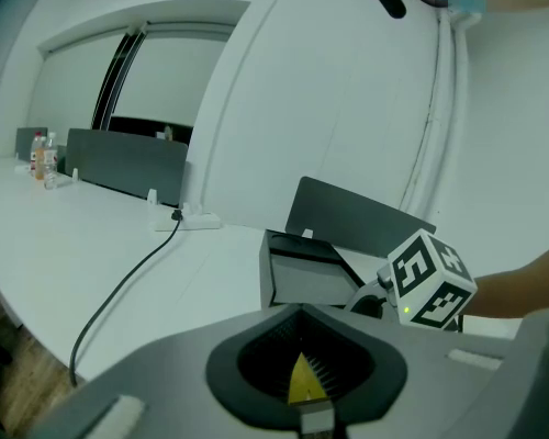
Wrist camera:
At what distance from the camera does the point at [401, 292] appear?
A: 13.1 cm B: 1.2 cm C: 2.7 cm D: 6.0 cm
Answer:
A: 13.1 cm
Distance of the point at [163, 123] from the lens?
A: 18.2 cm B: 77.1 cm C: 37.4 cm
Answer:
B: 77.1 cm
From the camera, how far is the point at [322, 188]?
A: 113.6 cm B: 59.4 cm C: 31.0 cm D: 16.2 cm
Answer:
B: 59.4 cm
Am I right that the point at [377, 225] is closer to the camera than the point at [166, 331], or not?
A: Yes B: No
Answer:
B: No
